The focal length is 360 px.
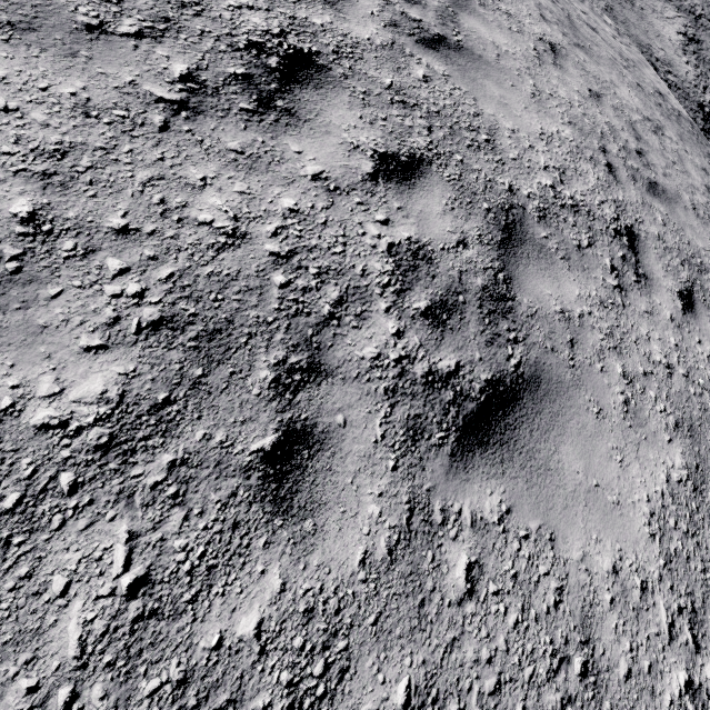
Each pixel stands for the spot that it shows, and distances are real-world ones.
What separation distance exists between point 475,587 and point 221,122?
116 inches

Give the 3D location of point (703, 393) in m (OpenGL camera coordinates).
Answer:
(3.54, -0.39, -3.61)

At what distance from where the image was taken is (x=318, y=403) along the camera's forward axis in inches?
69.9

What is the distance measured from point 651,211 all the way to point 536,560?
5.35 m

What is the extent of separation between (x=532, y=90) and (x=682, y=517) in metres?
5.09

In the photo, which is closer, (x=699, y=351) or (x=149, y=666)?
(x=149, y=666)

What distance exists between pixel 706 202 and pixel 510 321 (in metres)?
7.75

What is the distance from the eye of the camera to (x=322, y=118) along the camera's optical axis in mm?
2544

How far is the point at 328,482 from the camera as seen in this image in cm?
166

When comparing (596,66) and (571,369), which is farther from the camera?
(596,66)

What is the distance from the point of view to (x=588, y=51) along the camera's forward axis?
764 cm

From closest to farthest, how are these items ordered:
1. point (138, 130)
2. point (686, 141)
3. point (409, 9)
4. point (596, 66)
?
point (138, 130), point (409, 9), point (596, 66), point (686, 141)

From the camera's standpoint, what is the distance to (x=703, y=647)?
7.63 ft

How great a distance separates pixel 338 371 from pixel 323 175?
137 cm

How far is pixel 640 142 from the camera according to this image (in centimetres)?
634

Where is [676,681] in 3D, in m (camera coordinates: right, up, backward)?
(1.92, -1.95, -2.13)

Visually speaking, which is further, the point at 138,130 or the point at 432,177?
the point at 432,177

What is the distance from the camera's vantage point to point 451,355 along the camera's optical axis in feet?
7.51

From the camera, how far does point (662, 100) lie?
438 inches

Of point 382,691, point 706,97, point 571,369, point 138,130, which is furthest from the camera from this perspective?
point 706,97

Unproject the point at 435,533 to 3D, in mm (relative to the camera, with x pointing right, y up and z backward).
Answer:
(407, -908, -1806)

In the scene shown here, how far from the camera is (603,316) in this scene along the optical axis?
10.8ft

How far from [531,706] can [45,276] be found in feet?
9.65
